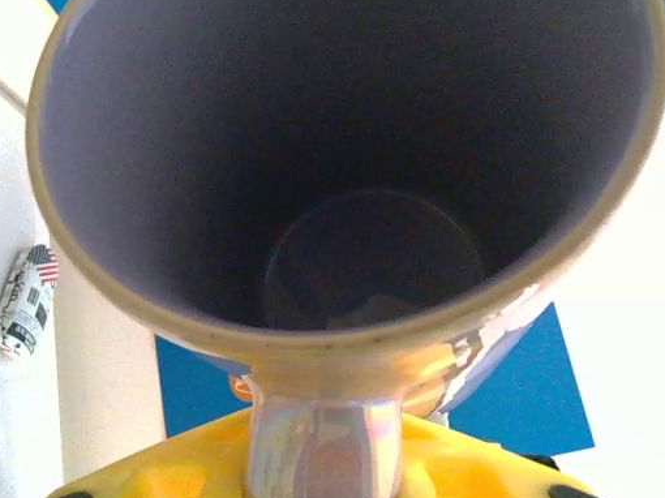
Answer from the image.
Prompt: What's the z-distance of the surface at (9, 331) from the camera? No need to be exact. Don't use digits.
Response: fifty-seven centimetres

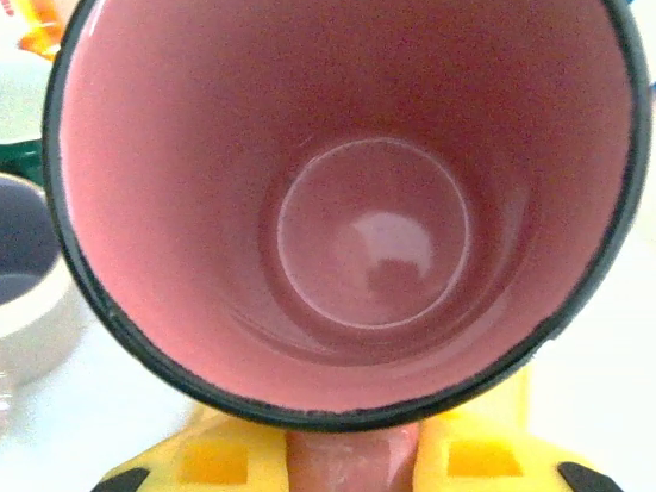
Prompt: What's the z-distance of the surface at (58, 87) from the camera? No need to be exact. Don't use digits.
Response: seven centimetres

